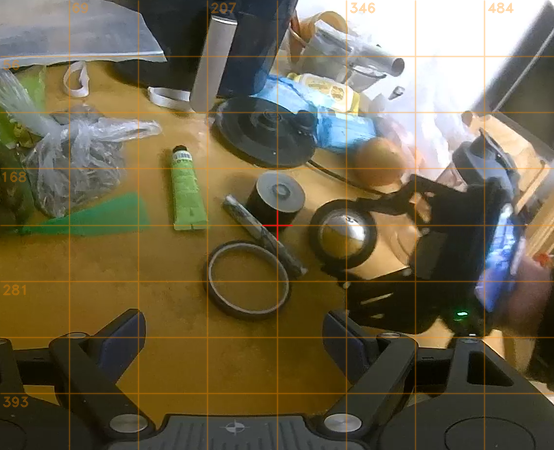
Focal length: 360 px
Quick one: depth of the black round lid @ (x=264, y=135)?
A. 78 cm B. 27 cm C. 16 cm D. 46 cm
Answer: D
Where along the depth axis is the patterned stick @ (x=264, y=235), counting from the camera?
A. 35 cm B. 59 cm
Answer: A
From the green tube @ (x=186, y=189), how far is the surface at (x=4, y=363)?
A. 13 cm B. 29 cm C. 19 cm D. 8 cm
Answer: B
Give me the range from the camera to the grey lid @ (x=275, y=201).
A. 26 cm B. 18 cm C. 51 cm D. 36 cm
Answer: D
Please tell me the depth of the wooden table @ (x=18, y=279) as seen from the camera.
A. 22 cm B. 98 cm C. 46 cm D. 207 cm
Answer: A
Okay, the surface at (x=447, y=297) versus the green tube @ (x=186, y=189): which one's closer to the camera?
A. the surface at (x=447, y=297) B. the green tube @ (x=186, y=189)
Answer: A
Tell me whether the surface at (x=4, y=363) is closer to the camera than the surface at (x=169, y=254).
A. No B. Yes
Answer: B
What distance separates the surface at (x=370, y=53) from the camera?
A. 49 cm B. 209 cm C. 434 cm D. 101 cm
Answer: A
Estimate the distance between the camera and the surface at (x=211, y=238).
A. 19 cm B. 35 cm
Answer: B
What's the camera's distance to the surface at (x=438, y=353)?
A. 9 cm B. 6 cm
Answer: A
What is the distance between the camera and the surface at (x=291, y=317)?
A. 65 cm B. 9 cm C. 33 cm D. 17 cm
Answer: C
